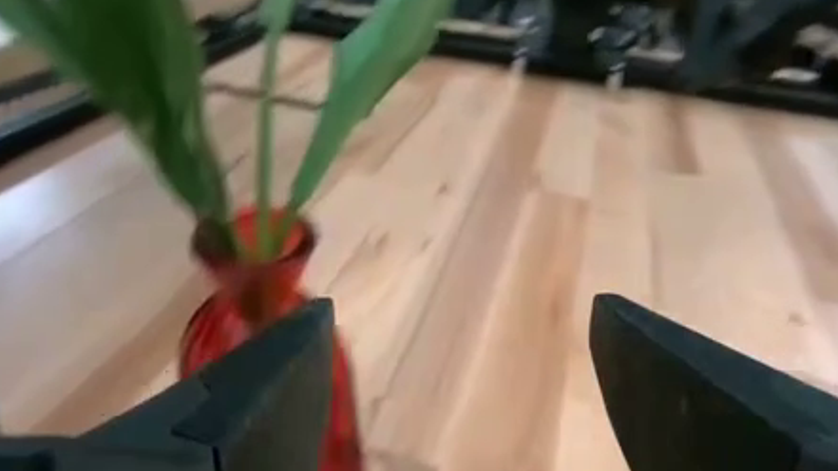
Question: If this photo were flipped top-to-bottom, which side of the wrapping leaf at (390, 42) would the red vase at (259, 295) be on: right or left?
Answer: left

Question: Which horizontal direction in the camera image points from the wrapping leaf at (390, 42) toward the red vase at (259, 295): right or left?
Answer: left

